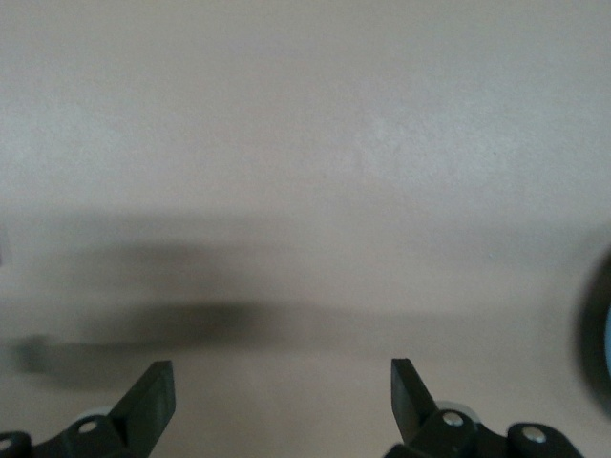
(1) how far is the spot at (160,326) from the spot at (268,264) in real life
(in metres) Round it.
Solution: 0.10
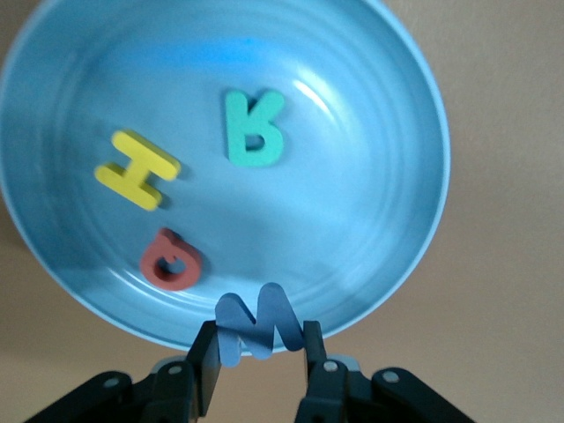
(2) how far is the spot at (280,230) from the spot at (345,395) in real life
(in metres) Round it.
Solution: 0.10
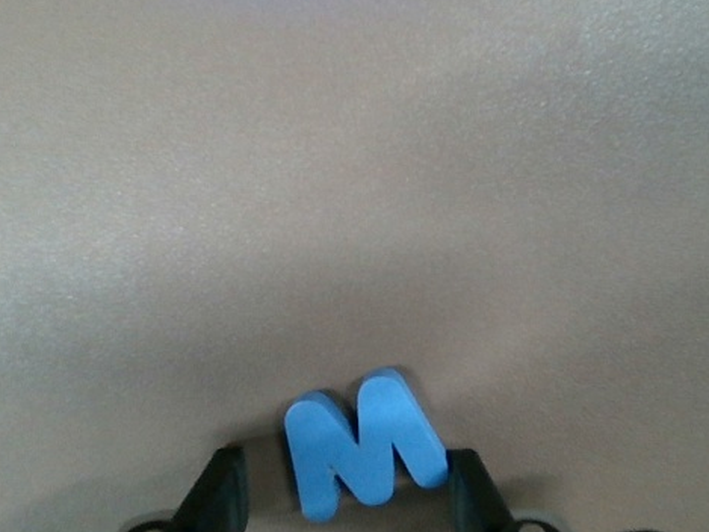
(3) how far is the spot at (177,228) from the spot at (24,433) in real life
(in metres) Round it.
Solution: 0.07
